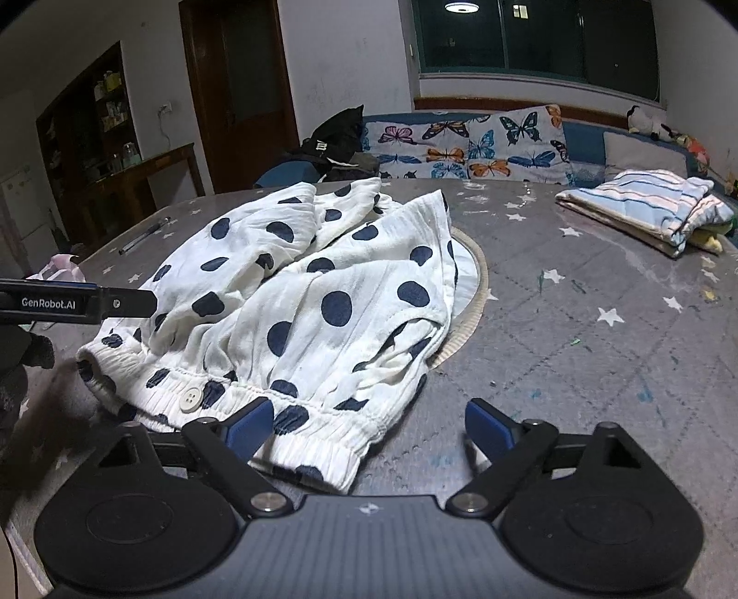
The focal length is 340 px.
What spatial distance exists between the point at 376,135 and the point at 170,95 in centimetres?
184.8

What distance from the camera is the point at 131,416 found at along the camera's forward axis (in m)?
0.181

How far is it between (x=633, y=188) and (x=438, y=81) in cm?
227.9

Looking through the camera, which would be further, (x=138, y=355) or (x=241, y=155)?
(x=241, y=155)

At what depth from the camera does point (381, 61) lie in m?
1.645

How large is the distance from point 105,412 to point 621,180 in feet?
2.259

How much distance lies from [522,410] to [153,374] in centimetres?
23.5

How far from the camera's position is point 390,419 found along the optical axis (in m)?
0.158

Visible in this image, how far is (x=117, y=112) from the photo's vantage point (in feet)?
7.325

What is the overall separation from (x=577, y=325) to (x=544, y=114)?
1.802 metres

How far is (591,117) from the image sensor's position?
5.363 feet

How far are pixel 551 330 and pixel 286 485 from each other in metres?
0.193

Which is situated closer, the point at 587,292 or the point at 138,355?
the point at 138,355

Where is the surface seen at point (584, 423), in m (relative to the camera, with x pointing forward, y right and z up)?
(0.151, 0.116, -0.056)

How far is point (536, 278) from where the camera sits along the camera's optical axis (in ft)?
0.875

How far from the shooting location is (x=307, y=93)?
185.5cm

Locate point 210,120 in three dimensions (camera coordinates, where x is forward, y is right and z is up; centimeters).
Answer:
(212.3, -121.8, 153.1)

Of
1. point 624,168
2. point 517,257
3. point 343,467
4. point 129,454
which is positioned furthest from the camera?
point 624,168

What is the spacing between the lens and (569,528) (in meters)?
0.042

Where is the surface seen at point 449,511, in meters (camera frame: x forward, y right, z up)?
(0.054, 0.015, -0.035)

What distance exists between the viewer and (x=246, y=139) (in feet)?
7.303

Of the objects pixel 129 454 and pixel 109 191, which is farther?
pixel 109 191

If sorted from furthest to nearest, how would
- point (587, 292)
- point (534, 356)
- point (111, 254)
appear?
point (111, 254), point (587, 292), point (534, 356)
